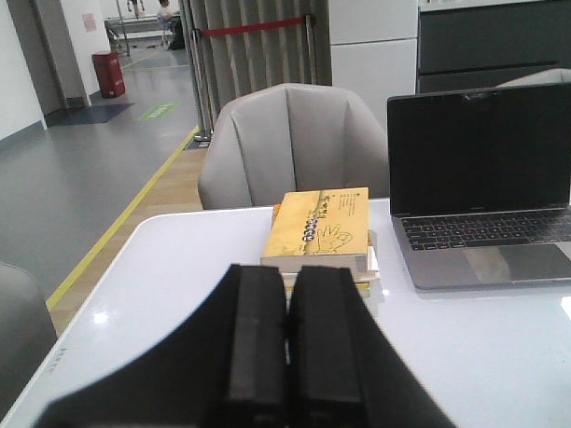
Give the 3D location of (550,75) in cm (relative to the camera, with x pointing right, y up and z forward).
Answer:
(60.9, 31.7, 104.1)

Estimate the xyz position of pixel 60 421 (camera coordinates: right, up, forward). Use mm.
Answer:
(-29, -27, 62)

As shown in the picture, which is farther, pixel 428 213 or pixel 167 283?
pixel 428 213

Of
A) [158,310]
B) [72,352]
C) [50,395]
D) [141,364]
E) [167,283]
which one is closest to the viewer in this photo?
[141,364]

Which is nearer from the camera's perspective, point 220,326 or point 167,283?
point 220,326

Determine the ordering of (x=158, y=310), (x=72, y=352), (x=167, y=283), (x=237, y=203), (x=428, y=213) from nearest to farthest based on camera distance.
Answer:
(x=72, y=352) < (x=158, y=310) < (x=167, y=283) < (x=428, y=213) < (x=237, y=203)

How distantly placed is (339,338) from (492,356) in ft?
1.639

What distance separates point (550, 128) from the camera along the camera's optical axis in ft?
2.443

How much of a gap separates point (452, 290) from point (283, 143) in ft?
2.085

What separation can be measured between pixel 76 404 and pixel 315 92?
1.116 metres

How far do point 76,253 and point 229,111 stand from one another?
157.9cm

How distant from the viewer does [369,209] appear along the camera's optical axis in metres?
0.860

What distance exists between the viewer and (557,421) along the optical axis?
436mm

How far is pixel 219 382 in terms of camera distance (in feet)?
0.245

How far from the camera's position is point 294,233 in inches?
26.50

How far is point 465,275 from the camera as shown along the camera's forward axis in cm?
63.4

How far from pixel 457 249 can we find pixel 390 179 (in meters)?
0.168

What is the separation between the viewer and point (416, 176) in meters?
0.783

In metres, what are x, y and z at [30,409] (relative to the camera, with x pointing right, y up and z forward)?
(-0.277, -0.212, 0.511)

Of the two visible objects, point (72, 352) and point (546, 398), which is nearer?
point (546, 398)

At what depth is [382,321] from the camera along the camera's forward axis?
1.917 feet

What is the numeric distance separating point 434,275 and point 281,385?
603mm

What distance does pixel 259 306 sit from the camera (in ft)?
0.322
